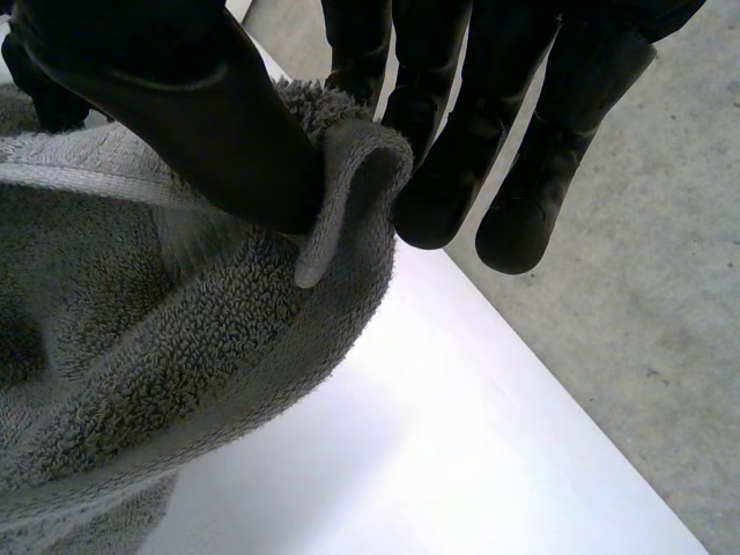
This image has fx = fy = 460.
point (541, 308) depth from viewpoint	67.7 cm
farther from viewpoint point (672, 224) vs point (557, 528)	point (672, 224)
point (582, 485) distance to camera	49.8 cm
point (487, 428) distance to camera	45.9 cm
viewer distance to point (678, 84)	55.7 cm
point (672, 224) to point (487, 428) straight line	36.5 cm
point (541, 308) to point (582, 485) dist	25.7 cm
